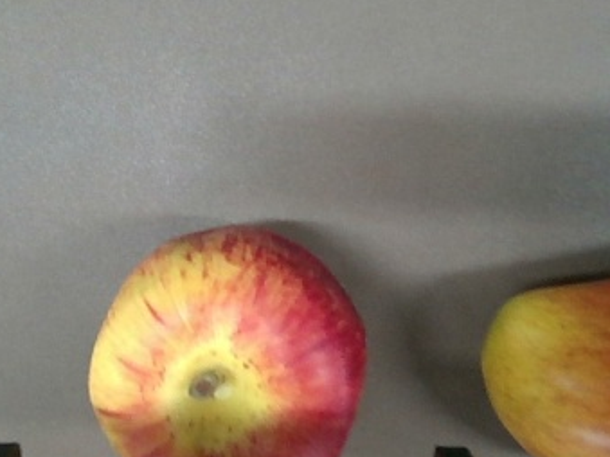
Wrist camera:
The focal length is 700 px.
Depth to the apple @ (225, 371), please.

About 6.5 inches from the camera.

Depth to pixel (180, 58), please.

About 8.5 inches from the camera.

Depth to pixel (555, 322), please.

About 7.1 inches from the camera.

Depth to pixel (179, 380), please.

About 6.4 inches from the camera.

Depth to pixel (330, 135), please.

About 8.5 inches from the camera.

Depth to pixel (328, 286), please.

About 7.0 inches from the camera.

